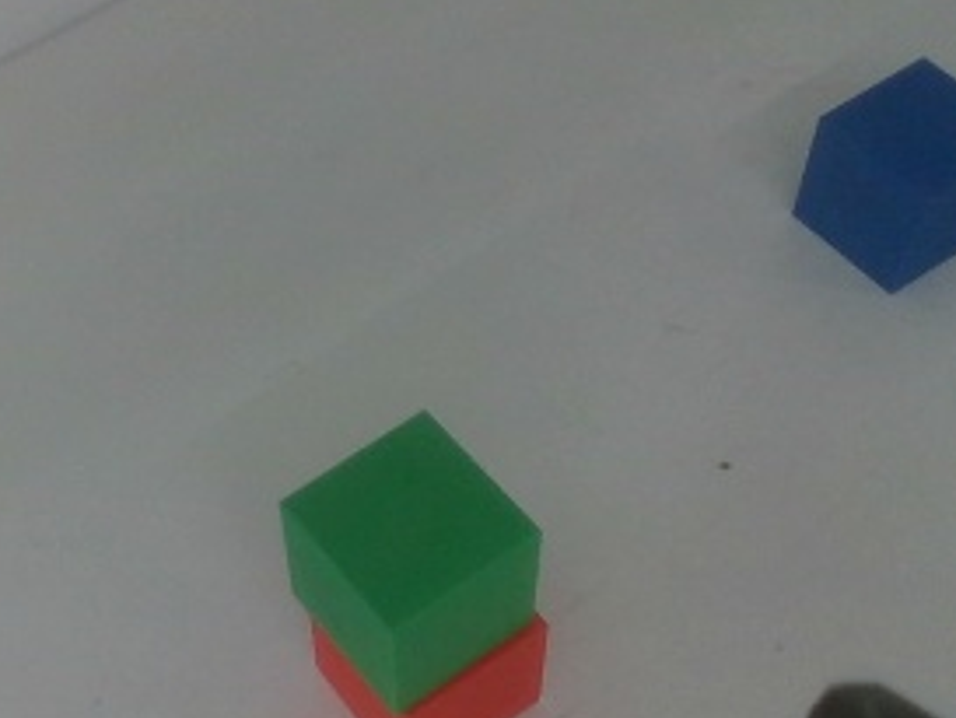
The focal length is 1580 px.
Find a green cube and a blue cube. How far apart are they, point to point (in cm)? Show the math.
Green cube: pixel (414, 544), depth: about 40.9 cm
Blue cube: pixel (915, 152), depth: about 53.8 cm
Offset in the image plane: about 21.7 cm
Depth offset = 53.8 - 40.9 = 12.9 cm
Distance = sqrt(offset in the image plane^2 + depth offset^2) = sqrt(21.7^2 + 12.9^2) = 25.2 cm
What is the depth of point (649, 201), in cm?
61.2
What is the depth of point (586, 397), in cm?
56.3
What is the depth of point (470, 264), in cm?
60.5
